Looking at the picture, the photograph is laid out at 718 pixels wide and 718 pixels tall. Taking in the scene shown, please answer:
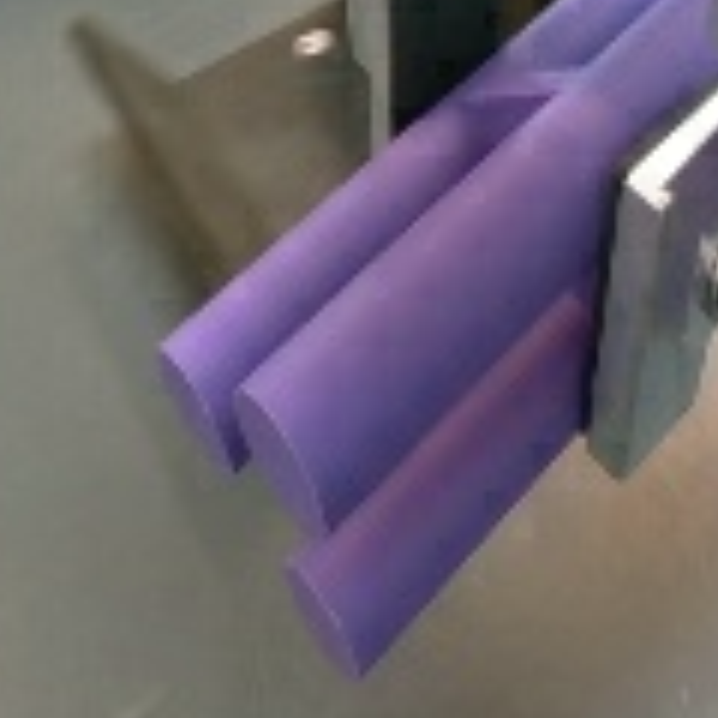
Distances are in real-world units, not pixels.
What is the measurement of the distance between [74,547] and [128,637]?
0.03 metres

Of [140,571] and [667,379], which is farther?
[140,571]

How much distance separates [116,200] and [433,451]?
0.761 ft

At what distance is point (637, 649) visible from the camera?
0.22 metres

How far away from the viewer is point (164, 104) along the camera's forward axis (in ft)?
1.05

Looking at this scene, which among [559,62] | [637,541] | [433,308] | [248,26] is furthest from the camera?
[248,26]

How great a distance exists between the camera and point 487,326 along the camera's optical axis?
0.358ft

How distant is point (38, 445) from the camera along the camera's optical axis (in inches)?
10.98

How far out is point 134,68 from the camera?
12.73 inches

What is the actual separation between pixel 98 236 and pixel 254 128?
58mm

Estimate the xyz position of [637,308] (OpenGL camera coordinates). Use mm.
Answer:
(34, 5, -111)

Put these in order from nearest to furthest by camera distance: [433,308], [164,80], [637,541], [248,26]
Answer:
[433,308] → [637,541] → [164,80] → [248,26]

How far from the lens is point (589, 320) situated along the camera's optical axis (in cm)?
12.4

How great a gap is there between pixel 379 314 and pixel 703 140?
0.04 metres

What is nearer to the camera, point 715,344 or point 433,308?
point 433,308

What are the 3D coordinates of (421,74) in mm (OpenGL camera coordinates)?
(10, 31, -141)

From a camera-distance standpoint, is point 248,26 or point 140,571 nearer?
point 140,571

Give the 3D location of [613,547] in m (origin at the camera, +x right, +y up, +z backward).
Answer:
(0.067, -0.037, -0.239)

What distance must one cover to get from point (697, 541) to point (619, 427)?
0.431ft

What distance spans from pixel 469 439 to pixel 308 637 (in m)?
0.12

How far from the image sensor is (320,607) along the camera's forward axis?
4.67 inches

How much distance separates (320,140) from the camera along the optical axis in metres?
0.33

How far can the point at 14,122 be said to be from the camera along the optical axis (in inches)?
14.20
